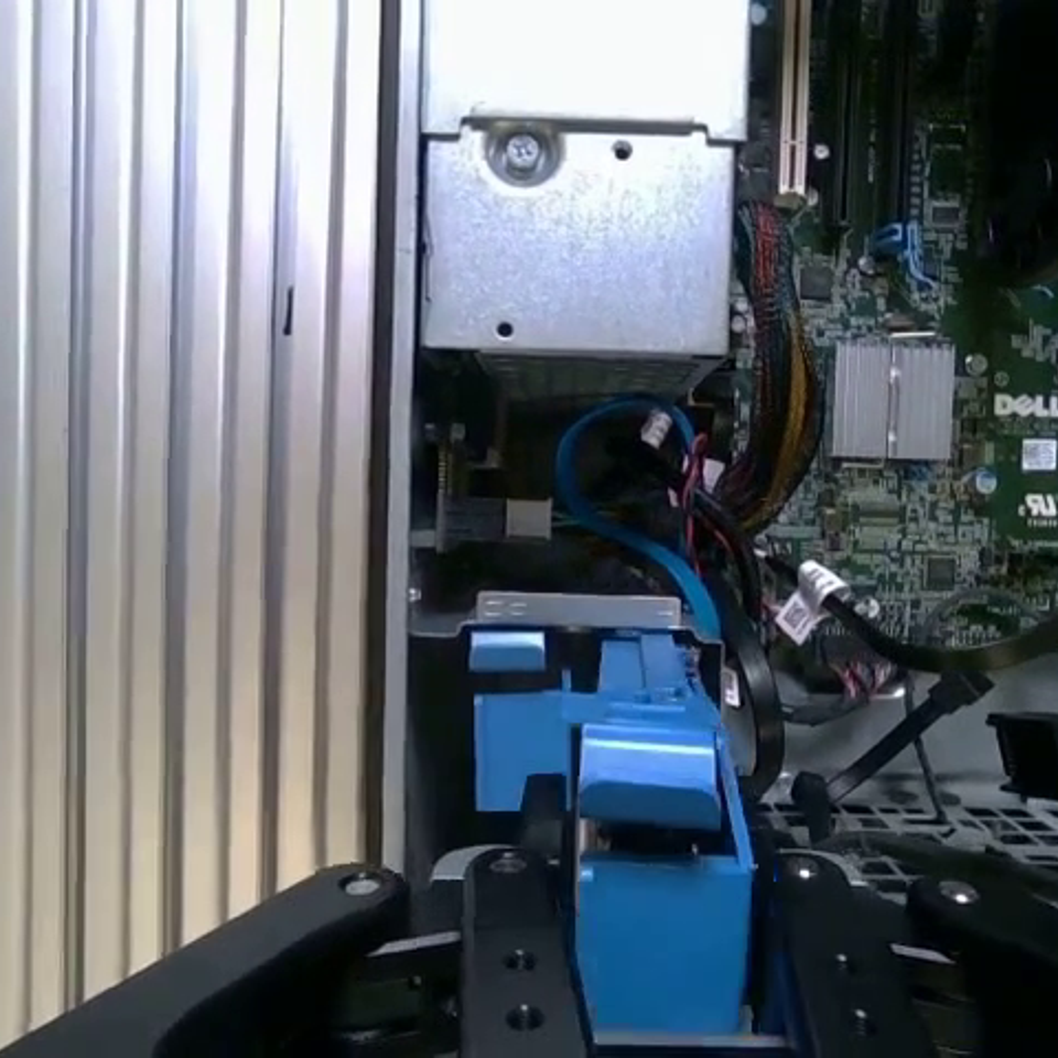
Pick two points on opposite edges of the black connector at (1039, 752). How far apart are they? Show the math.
Physical size ≈ 1.5 cm
Opposite edges: (1033, 712), (1048, 799)
Size in pixels = √((1048 − 1033)² + (799 − 712)²) = 88 px
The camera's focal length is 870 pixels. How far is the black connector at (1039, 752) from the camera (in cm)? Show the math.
Depth = focal length × physical size ÷ size in pixels = 870 × 1.5 ÷ 88 = 14.8 cm
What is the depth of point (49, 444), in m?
0.337
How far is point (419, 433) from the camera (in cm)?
19.1
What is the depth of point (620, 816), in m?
0.115
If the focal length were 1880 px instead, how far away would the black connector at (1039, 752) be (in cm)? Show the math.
Depth = focal length × physical size ÷ size in pixels = 1880 × 1.5 ÷ 88 = 32.0 cm
